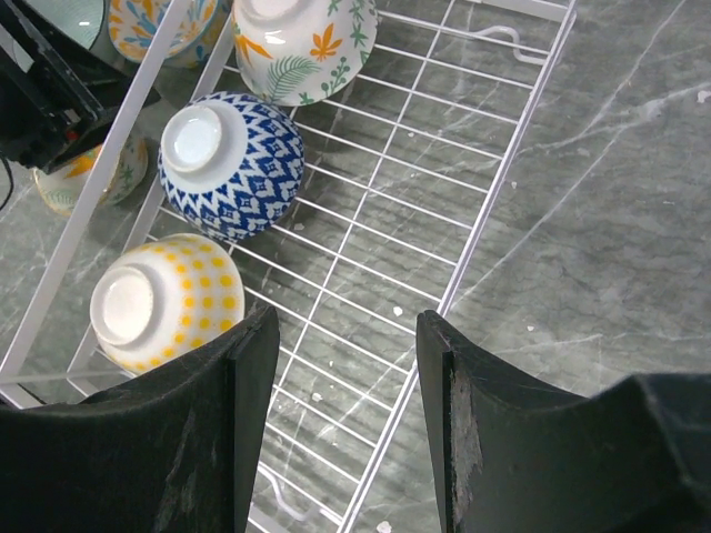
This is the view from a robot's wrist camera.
Which way should the blue-and-white bowl @ 230,158 be pushed to move it toward the nearest side edge of the photo, right or left? Left
Dragging the yellow sun-patterned bowl @ 171,294 to the right in the image: toward the centre or away from the centre? Toward the centre
